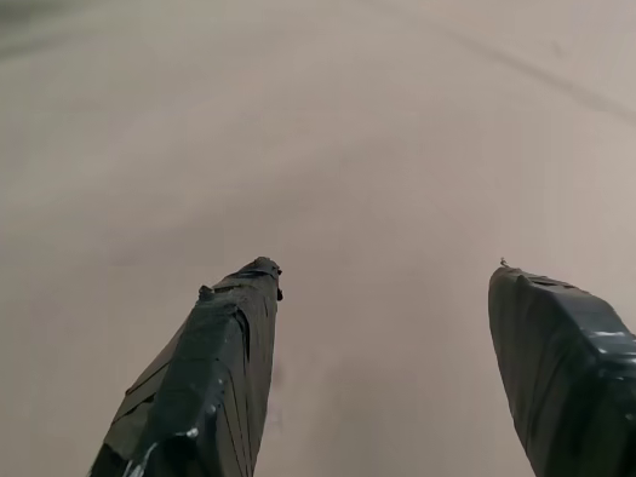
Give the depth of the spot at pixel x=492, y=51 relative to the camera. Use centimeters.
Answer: Somewhere near 27.0 centimeters.
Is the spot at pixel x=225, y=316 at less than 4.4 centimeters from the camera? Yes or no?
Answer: no
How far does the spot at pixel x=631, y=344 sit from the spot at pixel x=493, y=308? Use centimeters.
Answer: Close to 3.4 centimeters.
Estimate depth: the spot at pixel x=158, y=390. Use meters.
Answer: That's 0.061 meters.
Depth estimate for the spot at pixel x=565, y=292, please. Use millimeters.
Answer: I'd say 73 millimeters.
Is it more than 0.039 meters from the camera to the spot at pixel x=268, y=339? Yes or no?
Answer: yes
